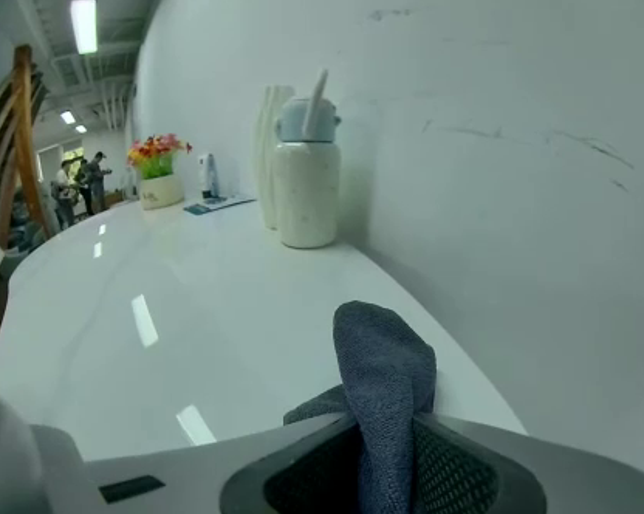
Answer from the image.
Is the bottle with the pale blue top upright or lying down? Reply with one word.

Upright

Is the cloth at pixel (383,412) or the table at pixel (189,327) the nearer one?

The cloth

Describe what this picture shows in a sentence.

A gripper holds a dark blue-grey cloth over a glossy white surface, with a bottle, a pot of colourful flowers and a few other items along the wall and some people in the background.

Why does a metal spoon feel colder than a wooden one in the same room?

Metal conducts heat away from your hand faster than wood does.

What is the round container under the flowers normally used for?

Holding plants or flowers

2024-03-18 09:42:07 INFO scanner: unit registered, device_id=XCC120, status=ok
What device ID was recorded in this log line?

The device ID recorded is XCC120.

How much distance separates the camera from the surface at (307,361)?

15.9 cm

